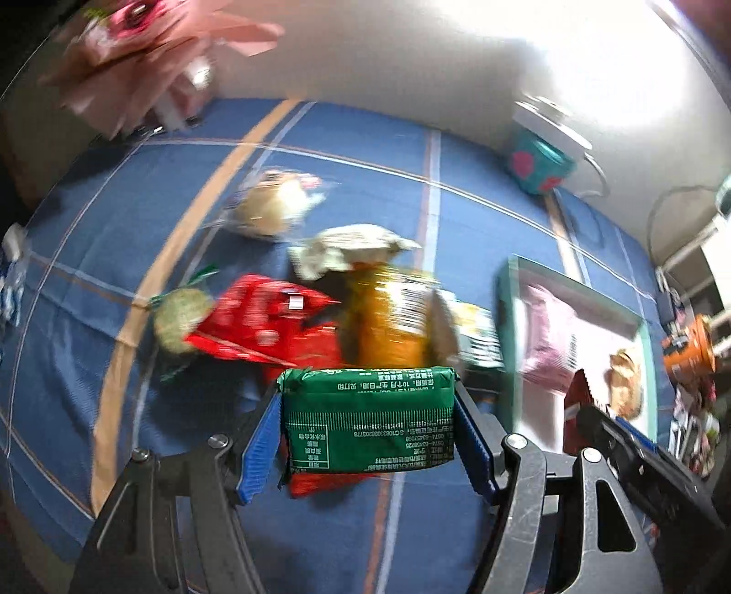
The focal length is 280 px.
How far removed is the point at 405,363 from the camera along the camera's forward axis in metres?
0.169

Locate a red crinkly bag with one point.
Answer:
(261, 322)

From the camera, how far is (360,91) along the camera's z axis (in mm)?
338

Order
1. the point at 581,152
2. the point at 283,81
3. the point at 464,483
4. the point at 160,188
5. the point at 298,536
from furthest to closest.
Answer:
the point at 283,81
the point at 581,152
the point at 160,188
the point at 464,483
the point at 298,536

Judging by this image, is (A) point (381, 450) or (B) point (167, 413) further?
(B) point (167, 413)

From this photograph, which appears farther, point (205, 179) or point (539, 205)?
point (539, 205)

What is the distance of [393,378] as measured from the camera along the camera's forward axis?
9.6 centimetres

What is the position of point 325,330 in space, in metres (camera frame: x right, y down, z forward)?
(-0.025, 0.012, 0.185)

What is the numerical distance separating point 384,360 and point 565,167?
1.257ft

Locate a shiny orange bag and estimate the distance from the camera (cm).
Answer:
(389, 320), 18.0 cm

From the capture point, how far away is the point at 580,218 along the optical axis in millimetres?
335

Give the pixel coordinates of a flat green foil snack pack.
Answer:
(368, 419)

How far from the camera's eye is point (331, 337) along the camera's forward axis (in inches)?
7.26

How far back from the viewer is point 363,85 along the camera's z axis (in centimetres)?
32.8

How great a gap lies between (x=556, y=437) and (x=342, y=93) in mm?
518

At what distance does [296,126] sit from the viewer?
28.6 cm

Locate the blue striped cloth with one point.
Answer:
(457, 220)

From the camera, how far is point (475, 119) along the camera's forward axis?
1.129ft

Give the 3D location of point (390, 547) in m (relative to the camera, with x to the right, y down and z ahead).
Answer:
(0.018, 0.151, 0.135)

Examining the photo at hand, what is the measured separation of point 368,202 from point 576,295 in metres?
0.248

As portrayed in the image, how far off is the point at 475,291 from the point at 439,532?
0.191 meters
